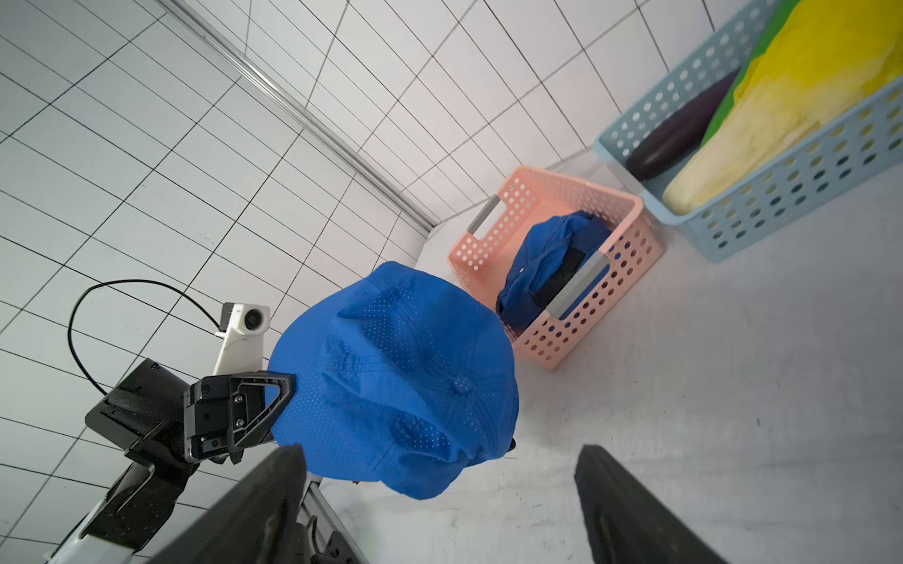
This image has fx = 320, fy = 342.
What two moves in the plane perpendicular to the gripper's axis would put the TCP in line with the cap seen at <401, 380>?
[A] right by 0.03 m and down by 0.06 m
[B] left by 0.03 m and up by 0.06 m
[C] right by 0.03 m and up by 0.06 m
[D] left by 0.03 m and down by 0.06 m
D
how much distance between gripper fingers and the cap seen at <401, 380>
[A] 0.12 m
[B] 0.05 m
A
